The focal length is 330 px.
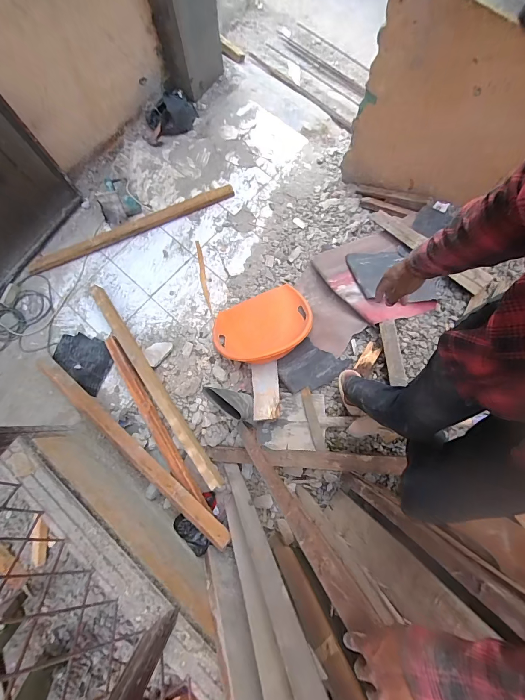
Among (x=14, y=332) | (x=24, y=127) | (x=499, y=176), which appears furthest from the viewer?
(x=14, y=332)

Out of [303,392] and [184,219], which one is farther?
[184,219]

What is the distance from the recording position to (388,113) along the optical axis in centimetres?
133.1

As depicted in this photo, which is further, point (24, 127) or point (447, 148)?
point (24, 127)

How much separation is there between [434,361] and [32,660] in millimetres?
1910

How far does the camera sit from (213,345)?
1513 mm

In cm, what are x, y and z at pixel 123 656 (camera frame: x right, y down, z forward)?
(-52.0, 115.0, 122.8)

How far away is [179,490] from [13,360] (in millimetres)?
1136

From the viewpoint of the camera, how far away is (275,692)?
0.715 m

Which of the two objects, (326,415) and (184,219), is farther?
(184,219)

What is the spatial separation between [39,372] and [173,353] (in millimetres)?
698

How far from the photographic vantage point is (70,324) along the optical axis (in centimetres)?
171.5

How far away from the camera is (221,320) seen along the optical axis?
159.8 cm

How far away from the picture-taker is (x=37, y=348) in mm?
1704

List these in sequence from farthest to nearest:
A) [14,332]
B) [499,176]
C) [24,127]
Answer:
[14,332], [24,127], [499,176]

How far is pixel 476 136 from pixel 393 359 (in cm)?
84.5

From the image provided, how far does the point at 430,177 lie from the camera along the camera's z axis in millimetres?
1408

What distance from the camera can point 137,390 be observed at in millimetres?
1498

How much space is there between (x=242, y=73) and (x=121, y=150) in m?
0.964

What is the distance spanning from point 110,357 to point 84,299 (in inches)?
15.17

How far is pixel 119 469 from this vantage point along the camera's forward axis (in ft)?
4.775

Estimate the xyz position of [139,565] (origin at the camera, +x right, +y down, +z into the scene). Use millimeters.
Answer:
(-392, 684, 1040)

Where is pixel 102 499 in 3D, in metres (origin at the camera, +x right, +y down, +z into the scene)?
(-0.579, 0.540, 1.183)
